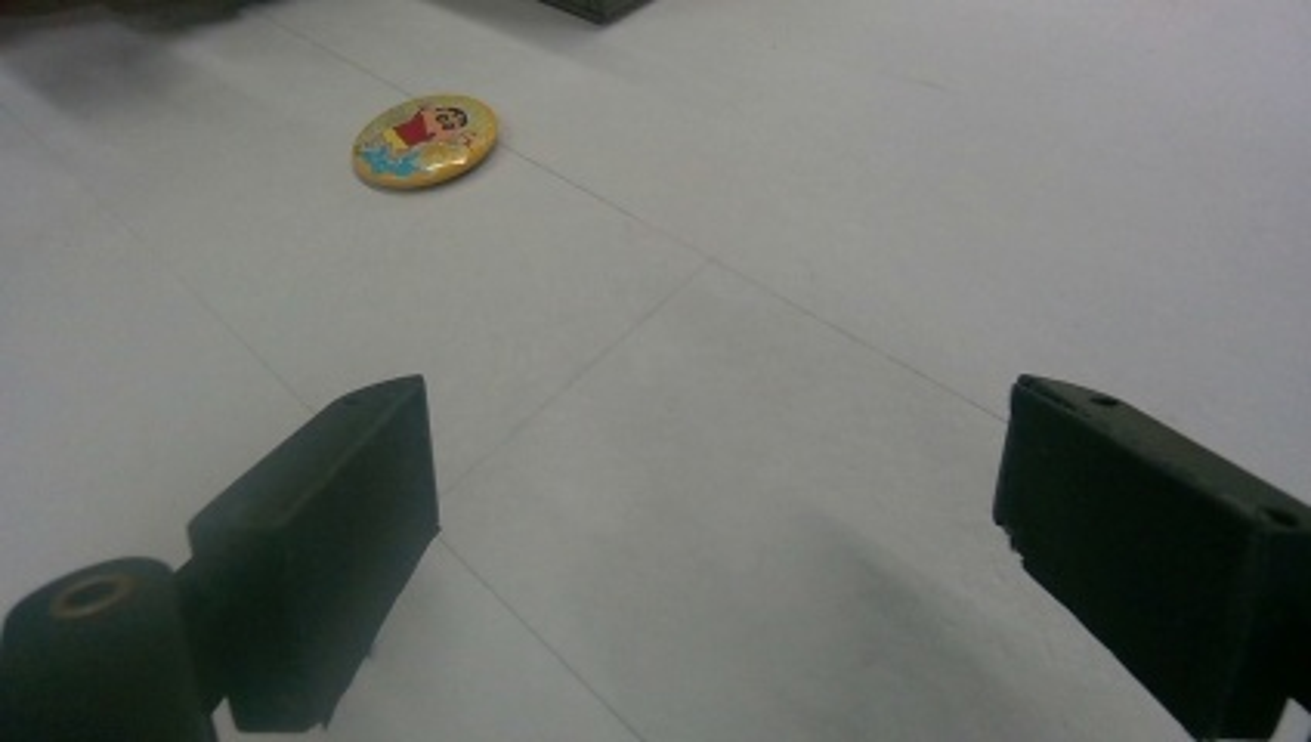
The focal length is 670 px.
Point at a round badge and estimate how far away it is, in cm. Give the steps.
Pixel: (425, 143)
Opposite edges: (357, 142), (493, 142)
Apparent size = 493 − 357 = 136 px
Real size ≈ 4.1 cm
Distance = focal length × real size / apparent size = 670 × 4.1 / 136 = 20.2 cm
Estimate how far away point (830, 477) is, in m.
0.135
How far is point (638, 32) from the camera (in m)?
0.245
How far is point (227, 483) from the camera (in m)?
0.138
